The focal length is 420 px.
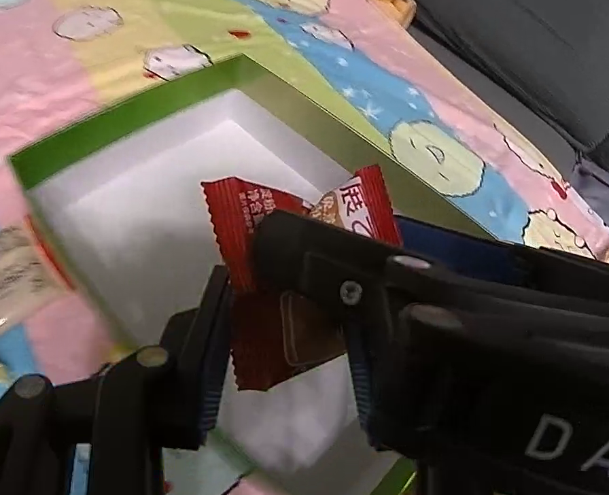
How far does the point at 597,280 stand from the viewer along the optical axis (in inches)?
3.97

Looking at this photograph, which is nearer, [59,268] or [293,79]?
[59,268]

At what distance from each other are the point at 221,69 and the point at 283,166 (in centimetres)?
9.0

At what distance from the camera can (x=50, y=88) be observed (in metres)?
0.31

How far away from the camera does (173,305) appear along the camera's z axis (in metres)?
0.25

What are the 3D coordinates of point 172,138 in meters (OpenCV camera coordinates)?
(-0.097, -0.078, 0.286)

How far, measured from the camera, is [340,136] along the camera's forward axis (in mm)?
267

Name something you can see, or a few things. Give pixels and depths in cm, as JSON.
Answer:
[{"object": "dark red packet", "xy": [282, 346], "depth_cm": 12.1}, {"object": "pastel cartoon-print cloth", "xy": [22, 1], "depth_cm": 36.8}]

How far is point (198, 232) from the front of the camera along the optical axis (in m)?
0.28

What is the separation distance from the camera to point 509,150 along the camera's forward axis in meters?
0.48

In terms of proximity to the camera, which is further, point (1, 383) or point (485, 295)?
point (1, 383)

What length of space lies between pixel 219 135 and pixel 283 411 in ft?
0.71

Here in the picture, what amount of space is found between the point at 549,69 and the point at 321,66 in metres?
0.41

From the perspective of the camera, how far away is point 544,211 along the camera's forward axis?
1.439 feet

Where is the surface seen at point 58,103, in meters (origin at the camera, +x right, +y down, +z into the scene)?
(-0.218, -0.119, 0.304)

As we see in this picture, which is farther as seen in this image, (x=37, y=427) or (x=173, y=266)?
(x=173, y=266)

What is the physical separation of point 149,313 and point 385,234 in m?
0.16

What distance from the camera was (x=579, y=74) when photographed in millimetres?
533
